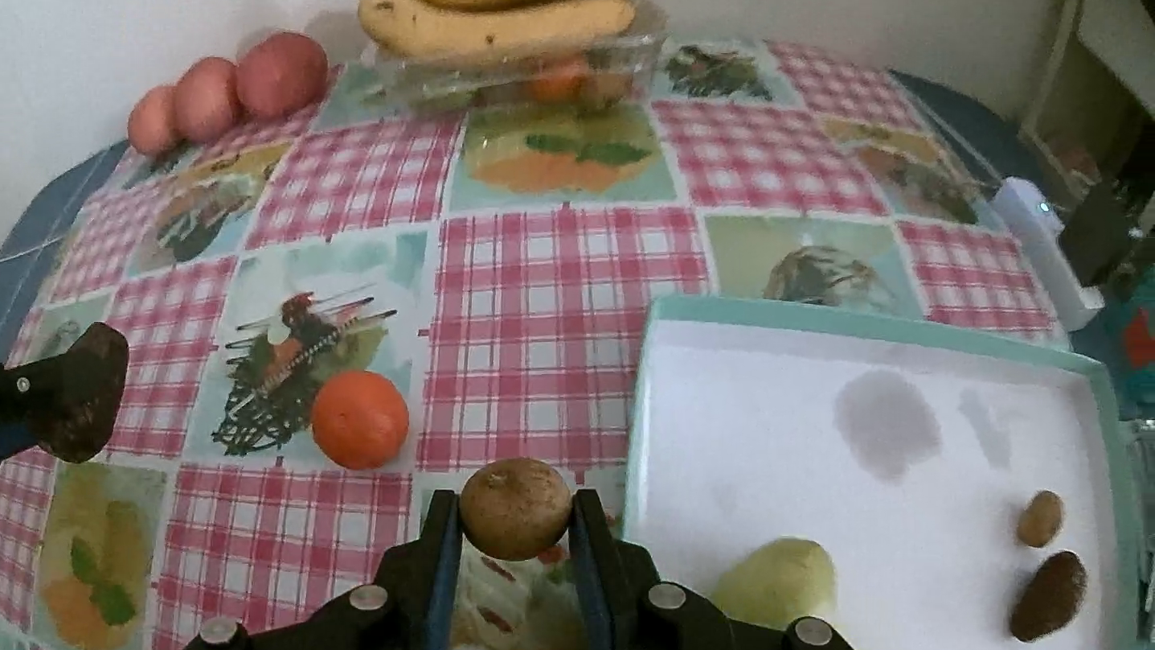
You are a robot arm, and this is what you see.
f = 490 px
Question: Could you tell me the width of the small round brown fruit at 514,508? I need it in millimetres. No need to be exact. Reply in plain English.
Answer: Looks like 25 mm.

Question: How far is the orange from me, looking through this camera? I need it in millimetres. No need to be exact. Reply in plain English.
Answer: The camera is 165 mm from the orange.

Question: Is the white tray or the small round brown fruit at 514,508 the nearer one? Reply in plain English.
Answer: The small round brown fruit, it seems.

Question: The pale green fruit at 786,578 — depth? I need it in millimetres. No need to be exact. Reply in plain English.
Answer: About 112 mm from the camera.

